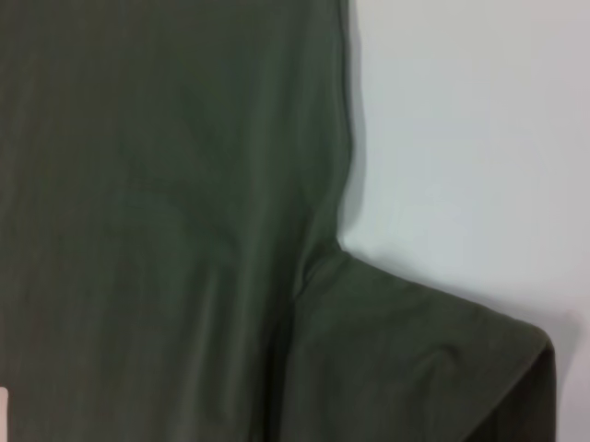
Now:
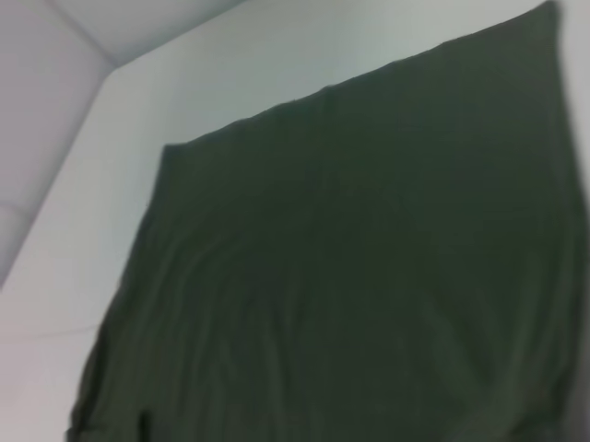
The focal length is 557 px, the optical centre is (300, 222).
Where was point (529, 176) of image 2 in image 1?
out of view
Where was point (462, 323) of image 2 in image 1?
[183, 93]
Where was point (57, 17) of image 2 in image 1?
out of view
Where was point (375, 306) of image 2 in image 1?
[76, 86]
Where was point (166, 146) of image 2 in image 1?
out of view
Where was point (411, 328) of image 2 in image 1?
[120, 107]
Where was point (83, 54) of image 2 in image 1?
out of view
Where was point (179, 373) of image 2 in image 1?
out of view
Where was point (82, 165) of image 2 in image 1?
out of view
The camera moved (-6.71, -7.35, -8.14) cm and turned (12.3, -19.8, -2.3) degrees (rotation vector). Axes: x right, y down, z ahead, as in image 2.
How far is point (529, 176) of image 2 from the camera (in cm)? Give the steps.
In image 1: out of view, so can't triangulate
Depth ≈ 42.9 cm
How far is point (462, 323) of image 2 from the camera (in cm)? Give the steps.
In image 1: (183, 93)
Lens distortion: small
Without the rotation = (183, 93) rotated by (-12.3, 19.8, 2.3) degrees = (382, 216)
Parallax in y = 216 - 323 = -107 px
Pixels from centre = 216 - 222 = -6 px
Depth = (focal length × move down - pixels from centre × move ahead) / parallax = (557 × (-7.35) - (-6) × (-8.14)) / (-107) = (-4093.95 - 48.84) / (-107) = -4142.79 / (-107) = 38.7 cm
